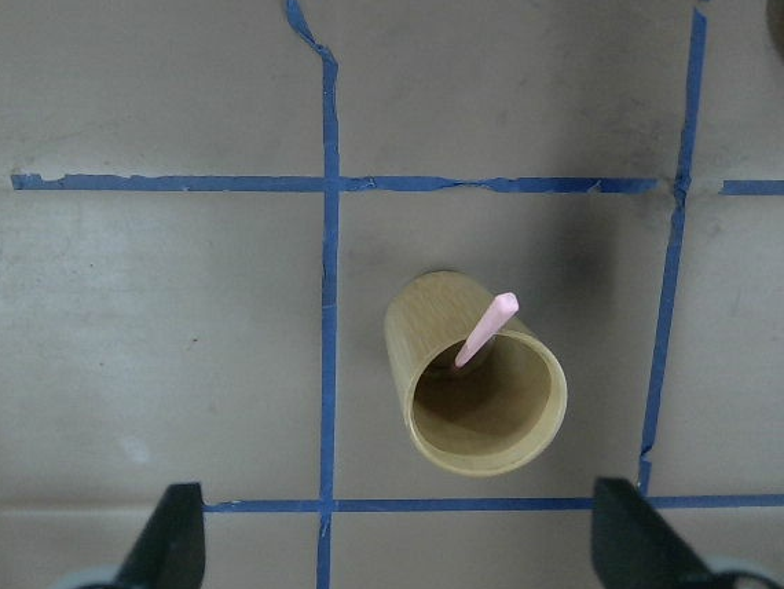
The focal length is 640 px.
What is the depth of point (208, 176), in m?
0.418
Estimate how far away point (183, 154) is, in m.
0.414
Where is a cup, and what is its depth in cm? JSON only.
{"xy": [479, 419], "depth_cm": 37.9}
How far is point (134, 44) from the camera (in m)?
0.398
